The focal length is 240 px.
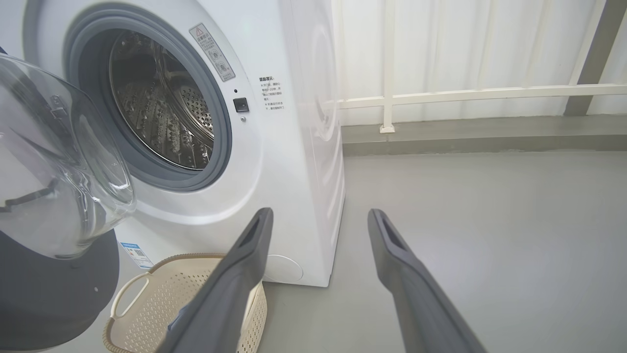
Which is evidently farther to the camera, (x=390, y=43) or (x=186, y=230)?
(x=390, y=43)

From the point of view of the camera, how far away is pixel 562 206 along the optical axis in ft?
2.208

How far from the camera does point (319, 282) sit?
0.545 m

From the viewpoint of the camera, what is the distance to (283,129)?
0.360 metres

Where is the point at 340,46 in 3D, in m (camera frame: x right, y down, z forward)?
(0.115, -0.553, 1.026)

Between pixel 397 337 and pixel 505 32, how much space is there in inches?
44.45

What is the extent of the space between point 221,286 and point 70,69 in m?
0.562

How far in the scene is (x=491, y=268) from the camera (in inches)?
21.84

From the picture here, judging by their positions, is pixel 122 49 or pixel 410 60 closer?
pixel 122 49

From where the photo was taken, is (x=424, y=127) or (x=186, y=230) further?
(x=424, y=127)

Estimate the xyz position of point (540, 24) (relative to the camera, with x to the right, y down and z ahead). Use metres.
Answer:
(0.848, -0.567, 0.849)

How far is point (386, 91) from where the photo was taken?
3.453 feet

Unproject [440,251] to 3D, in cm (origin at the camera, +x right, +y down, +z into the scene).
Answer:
(32.8, 19.5, 62.0)

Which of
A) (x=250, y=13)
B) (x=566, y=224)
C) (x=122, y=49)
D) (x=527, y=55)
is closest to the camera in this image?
(x=250, y=13)

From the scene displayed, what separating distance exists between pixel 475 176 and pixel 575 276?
1.408 feet

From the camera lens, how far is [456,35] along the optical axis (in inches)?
36.90

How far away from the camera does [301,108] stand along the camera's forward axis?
1.179 ft

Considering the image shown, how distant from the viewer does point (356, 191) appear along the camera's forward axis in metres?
0.898

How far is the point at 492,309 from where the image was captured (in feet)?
1.559

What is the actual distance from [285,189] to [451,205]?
59.9 centimetres

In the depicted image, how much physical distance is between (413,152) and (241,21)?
3.099 ft

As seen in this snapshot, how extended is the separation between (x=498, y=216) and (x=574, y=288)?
0.797 ft

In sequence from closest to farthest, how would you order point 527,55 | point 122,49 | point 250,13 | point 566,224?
point 250,13
point 122,49
point 566,224
point 527,55
